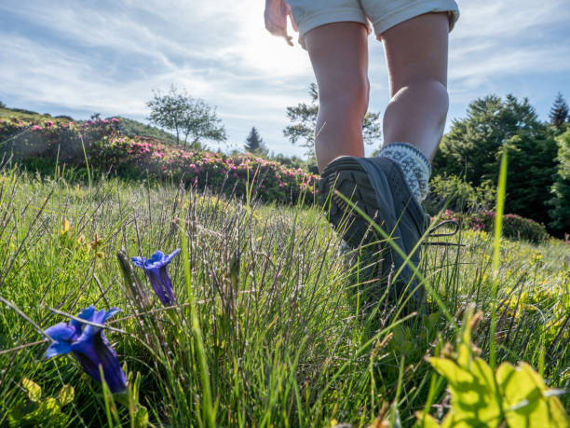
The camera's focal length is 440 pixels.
What length does the sock cuff have, in m? Digits only. Answer: 0.08
Measure the sock cuff at (408, 150) to the gray hiking boot at (387, 214), straight line. Measure in m. Digits only. Answer: 0.16
What is the length of the gray hiking boot at its widest or tallest, whichever is longer, in m? Digits only. Answer: 0.26
